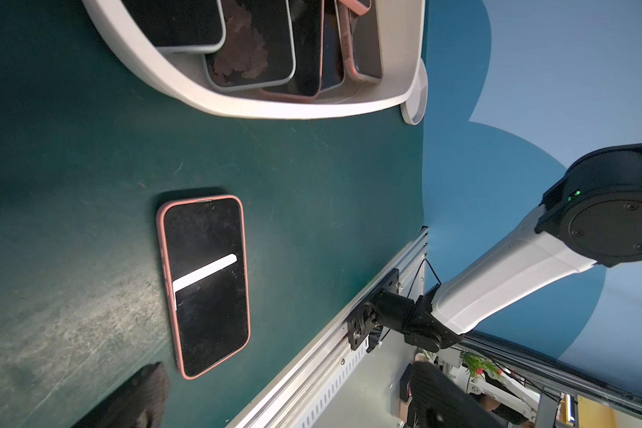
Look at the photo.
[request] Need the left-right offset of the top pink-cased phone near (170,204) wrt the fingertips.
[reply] 9.1 cm to the left, more or less.
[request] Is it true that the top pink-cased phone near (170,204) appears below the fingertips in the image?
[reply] No.
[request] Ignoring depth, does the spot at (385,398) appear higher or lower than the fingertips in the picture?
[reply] In the picture, the spot at (385,398) appears lower than the fingertips.
